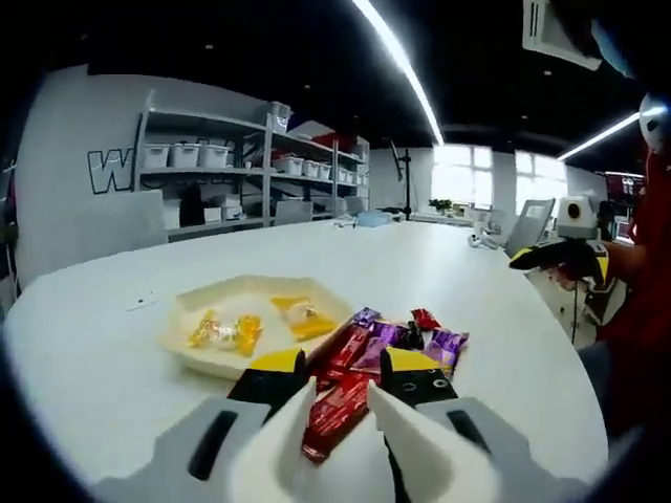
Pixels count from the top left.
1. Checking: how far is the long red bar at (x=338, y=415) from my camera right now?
Around 11.2 centimeters.
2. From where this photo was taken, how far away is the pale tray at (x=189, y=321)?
Roughly 21.2 centimeters.
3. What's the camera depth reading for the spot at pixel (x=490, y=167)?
About 415.4 centimeters.
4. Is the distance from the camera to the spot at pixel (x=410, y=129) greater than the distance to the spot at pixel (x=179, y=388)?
Yes.
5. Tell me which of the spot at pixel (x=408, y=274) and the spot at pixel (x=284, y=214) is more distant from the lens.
The more distant is the spot at pixel (x=284, y=214).
